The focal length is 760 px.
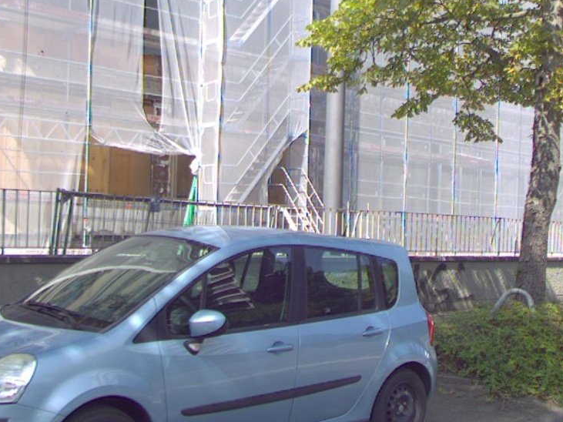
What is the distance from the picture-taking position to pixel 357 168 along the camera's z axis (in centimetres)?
2547

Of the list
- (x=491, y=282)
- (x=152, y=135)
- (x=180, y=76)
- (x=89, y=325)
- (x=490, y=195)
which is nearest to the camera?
(x=89, y=325)

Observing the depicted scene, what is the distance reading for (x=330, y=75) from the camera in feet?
34.7

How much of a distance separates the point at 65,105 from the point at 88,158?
1.22 m

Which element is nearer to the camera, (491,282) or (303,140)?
(491,282)

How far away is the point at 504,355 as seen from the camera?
26.1 feet

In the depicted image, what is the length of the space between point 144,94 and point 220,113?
269 centimetres

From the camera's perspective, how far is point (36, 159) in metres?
18.4

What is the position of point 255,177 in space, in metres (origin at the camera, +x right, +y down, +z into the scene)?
(-0.69, -0.82, 19.62)

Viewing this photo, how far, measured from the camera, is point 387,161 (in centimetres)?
2407

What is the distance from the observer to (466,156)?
26.9m

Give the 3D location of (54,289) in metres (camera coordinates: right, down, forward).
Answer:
(-1.59, 0.52, 5.27)

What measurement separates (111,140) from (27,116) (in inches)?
92.7

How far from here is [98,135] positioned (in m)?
19.5

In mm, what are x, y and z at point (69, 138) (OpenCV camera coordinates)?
(-5320, -1743, 18955)

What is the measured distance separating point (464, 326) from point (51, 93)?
1343cm

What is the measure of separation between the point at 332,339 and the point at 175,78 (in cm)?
1456

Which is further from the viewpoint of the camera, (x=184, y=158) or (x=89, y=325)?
(x=184, y=158)

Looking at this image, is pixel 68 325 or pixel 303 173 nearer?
pixel 68 325

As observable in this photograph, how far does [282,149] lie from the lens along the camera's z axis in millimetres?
20233

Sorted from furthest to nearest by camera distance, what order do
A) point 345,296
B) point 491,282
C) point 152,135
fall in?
point 152,135, point 491,282, point 345,296

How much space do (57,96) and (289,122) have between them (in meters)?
6.22

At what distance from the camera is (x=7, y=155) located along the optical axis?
1789 centimetres
